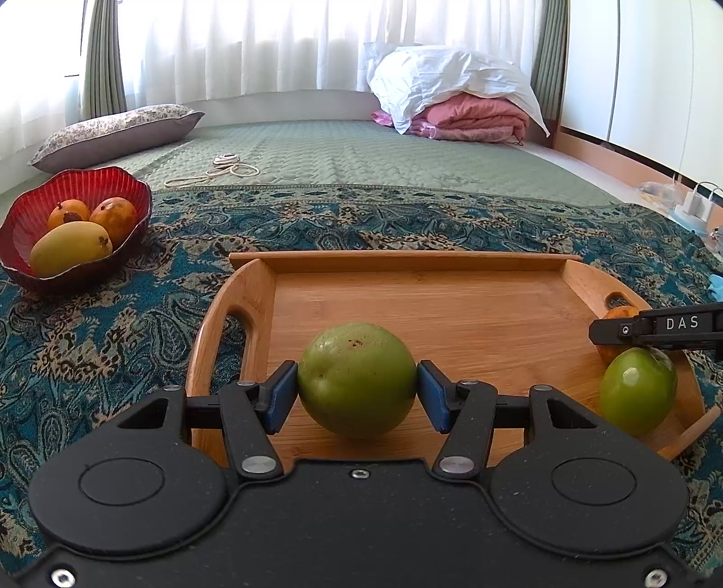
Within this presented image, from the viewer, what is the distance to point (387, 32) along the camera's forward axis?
1.24 m

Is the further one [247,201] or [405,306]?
[247,201]

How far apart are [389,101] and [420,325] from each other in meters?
1.24

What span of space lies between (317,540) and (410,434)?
14.1 centimetres

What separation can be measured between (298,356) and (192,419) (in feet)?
0.42

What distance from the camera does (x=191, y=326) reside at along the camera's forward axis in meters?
0.23

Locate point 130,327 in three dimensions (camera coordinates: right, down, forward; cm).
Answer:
(-18.3, 3.3, 22.2)

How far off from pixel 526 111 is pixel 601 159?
0.41 m

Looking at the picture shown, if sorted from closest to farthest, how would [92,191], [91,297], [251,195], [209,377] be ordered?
[209,377], [91,297], [92,191], [251,195]

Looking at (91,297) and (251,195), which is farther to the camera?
(251,195)

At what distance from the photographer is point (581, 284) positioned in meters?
0.30

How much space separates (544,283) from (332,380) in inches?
11.00

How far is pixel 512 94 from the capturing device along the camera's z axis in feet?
3.72

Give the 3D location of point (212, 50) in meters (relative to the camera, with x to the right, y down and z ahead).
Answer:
(-0.674, -1.067, 1.152)

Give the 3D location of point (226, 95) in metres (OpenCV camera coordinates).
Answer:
(-0.615, -0.874, 1.291)

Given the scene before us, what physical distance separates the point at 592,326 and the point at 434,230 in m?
0.25

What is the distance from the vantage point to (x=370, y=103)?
4.726ft

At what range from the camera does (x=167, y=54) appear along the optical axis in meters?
1.10

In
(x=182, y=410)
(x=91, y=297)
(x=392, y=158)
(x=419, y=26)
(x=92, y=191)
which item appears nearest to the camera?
(x=182, y=410)

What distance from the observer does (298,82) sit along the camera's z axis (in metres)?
1.33

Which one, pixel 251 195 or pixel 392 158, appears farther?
pixel 392 158

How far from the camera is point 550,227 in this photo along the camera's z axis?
48.6cm

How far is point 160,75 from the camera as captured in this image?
3.784 ft
